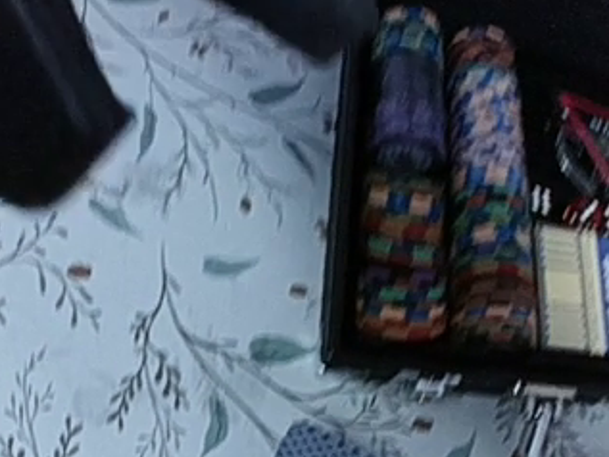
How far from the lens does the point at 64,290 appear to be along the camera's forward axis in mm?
278

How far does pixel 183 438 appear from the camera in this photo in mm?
259

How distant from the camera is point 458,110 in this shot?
32.2 cm

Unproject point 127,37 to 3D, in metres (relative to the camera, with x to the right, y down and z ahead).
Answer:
(-0.099, -0.108, 0.349)

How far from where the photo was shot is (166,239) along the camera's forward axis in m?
0.30

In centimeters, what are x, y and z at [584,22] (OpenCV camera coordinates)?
(17.0, -13.0, 36.5)

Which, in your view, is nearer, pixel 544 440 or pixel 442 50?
pixel 544 440

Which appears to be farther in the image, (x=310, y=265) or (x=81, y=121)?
(x=310, y=265)

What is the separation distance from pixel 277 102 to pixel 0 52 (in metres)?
0.30

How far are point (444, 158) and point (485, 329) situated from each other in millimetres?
91

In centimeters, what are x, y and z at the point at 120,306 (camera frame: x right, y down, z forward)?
(-8.1, 3.3, 28.0)

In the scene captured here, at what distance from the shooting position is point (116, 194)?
30.4 cm

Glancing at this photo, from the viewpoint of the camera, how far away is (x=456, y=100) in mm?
326

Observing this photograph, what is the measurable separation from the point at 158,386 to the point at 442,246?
138mm

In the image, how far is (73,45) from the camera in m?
0.06

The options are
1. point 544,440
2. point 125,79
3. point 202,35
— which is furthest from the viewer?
point 202,35

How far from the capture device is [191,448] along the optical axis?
258 millimetres

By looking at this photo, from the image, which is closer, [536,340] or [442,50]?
[536,340]

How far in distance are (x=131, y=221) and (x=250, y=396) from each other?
0.10 meters

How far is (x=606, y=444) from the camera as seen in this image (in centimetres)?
29.0

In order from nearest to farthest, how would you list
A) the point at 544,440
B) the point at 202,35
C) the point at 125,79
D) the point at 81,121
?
the point at 81,121 → the point at 544,440 → the point at 125,79 → the point at 202,35

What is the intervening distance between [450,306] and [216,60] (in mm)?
184

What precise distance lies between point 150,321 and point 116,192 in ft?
0.22
